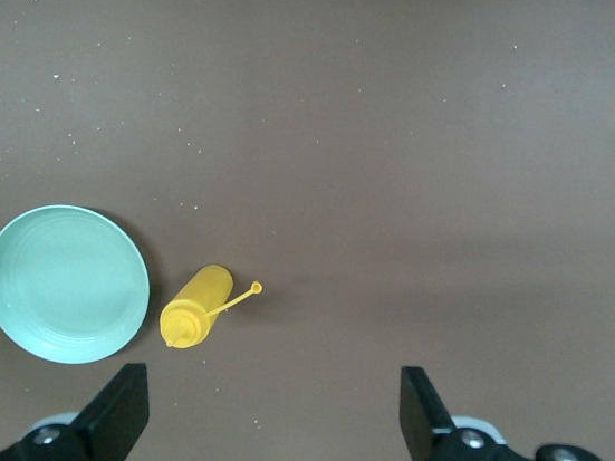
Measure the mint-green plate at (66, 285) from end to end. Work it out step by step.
Actual size ≈ 19.7 cm
Edges: (7, 225), (125, 343)
Size in the image = √((125 − 7)² + (343 − 225)²) = 167 px
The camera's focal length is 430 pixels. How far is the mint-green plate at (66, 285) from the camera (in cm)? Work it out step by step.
Distance = focal length × actual size / size in the image = 430 × 19.7 / 167 = 50.7 cm
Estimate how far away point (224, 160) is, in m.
0.52
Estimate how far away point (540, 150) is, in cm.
52.8
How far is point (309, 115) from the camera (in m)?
0.52
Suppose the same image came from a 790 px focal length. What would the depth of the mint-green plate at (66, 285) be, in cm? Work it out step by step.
Distance = focal length × actual size / size in the image = 790 × 19.7 / 167 = 93.2 cm
